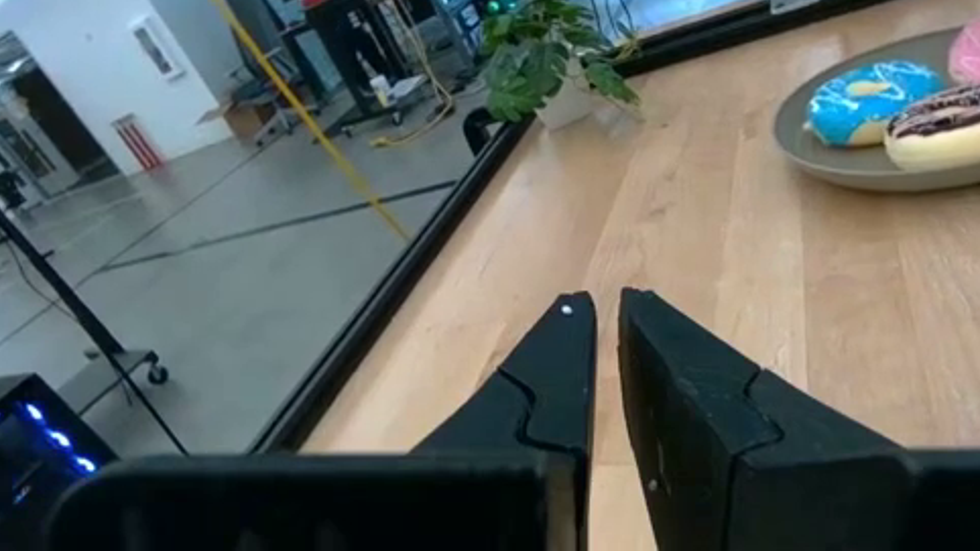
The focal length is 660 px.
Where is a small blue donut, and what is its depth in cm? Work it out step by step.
Location: (854, 102)
Edges: (820, 140), (911, 61)
Size in pixels = sqrt((911 - 820)**2 + (140 - 61)**2) = 121 px
True size ~ 8.2 cm
Distance = focal length * true size / size in pixels = 660 * 8.2 / 121 = 44.7 cm
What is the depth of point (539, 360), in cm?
7.7
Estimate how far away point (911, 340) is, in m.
0.291
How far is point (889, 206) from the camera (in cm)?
37.6
